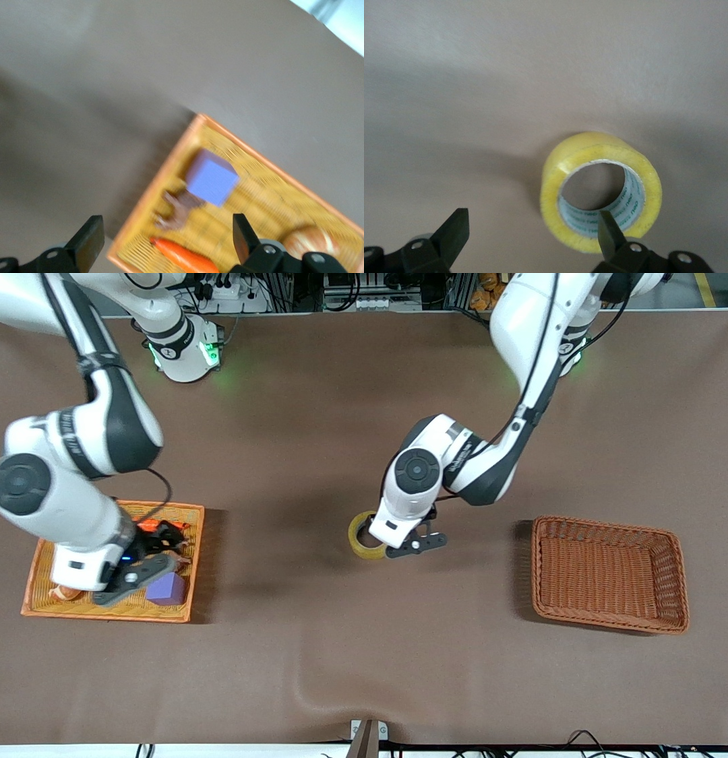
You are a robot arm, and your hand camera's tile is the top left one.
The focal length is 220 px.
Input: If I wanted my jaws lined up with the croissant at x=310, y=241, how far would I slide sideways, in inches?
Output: Right 9.4 inches
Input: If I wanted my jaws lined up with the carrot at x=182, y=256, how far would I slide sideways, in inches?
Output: Right 0.4 inches
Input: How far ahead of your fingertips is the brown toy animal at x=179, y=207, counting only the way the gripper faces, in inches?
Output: 8.1 inches
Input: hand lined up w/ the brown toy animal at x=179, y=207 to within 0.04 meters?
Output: No
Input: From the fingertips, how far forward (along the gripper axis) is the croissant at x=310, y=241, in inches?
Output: 8.2 inches
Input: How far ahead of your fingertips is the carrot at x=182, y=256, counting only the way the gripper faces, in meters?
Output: 0.218 meters
